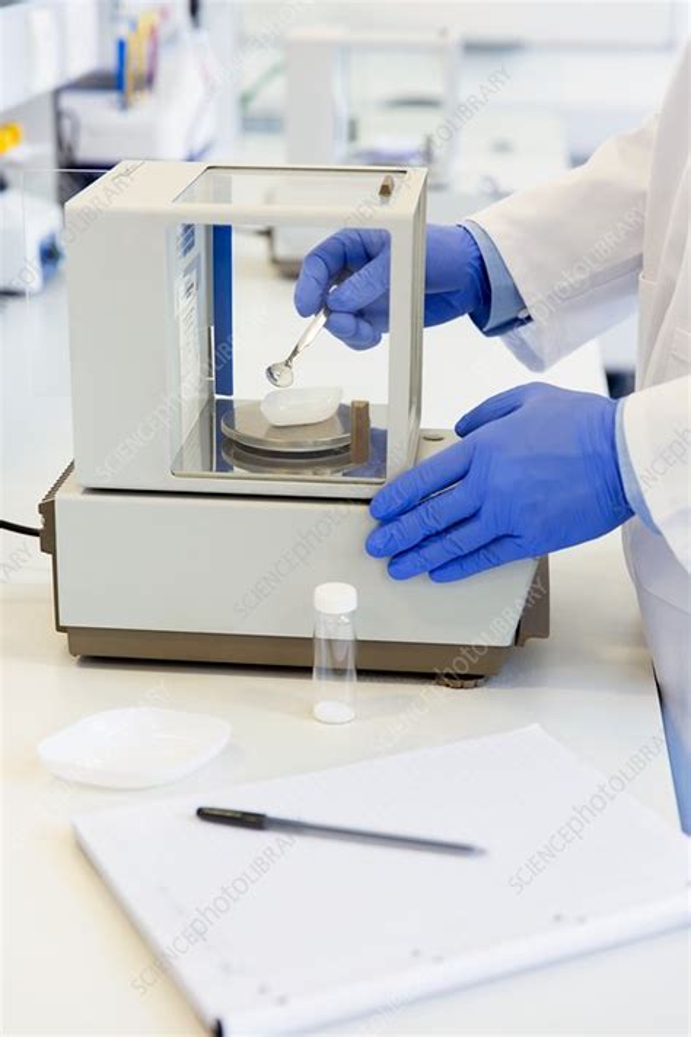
Edge to edge, the blue nitrile glove near [505, 487] spans 0.08 m.
The scene depth at the small glass vial is 1.15 m.
The span of the black pen along its longest direction is 0.14 m.
The range from the camera to the black pen is 0.99 m.
The camera sees the blue nitrile glove near [505, 487] at a depth of 1.11 m.
The span of the small glass vial from edge to edge is 0.02 m.
